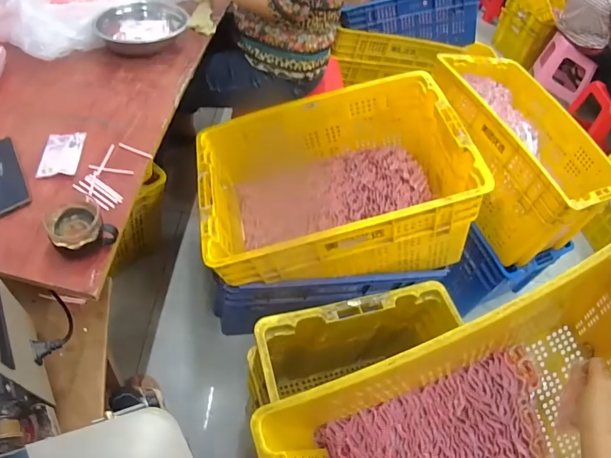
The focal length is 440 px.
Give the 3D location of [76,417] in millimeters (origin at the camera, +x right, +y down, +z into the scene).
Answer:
(-311, 256, 500)

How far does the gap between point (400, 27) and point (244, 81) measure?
84.9 cm

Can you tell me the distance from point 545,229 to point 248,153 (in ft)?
2.607

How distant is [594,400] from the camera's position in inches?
17.43

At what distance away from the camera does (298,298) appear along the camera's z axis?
1.041 metres

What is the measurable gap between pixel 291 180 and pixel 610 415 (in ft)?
3.142

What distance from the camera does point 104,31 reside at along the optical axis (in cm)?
79.7

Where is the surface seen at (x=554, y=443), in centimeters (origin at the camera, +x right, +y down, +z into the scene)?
(46.9, 38.8, 64.5)

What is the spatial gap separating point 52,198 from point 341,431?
60.8 cm

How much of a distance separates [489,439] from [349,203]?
67.5 centimetres

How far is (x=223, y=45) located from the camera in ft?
3.843

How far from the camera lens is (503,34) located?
2.895 m

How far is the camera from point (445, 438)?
65.2 centimetres

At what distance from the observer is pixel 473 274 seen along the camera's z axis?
122.8 centimetres

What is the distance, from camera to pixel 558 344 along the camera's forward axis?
732mm

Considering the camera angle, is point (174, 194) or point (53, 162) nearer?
point (53, 162)

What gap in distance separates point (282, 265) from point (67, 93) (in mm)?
553

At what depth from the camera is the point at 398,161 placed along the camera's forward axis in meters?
1.159

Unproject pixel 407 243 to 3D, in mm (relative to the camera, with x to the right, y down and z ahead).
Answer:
(219, 31, 924)
